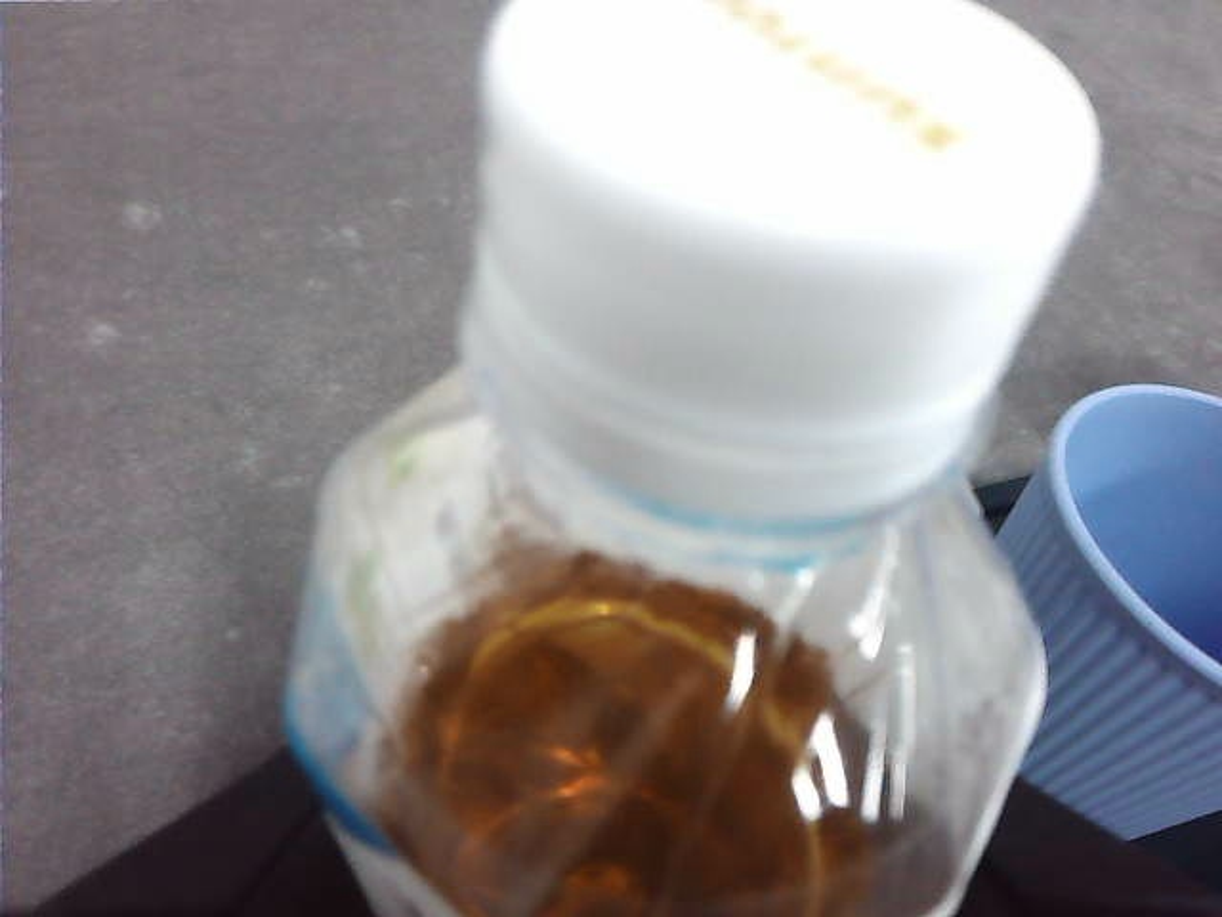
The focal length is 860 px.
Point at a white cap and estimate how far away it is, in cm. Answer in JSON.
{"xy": [778, 220], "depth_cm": 31.8}
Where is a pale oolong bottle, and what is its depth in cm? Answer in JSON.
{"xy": [715, 734], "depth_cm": 18.0}
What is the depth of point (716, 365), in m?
0.326
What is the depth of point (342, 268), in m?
0.354
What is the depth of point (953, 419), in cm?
35.3
